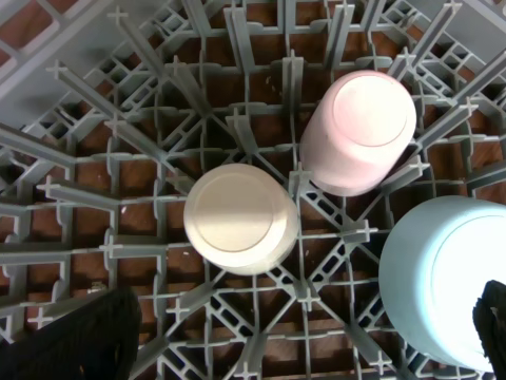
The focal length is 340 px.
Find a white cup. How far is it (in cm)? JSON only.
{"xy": [240, 220], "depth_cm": 18.8}
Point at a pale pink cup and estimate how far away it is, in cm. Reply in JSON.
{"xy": [361, 128], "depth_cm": 20.1}
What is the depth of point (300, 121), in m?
0.303
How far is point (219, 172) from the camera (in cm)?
19.4
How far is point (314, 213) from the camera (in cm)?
29.3
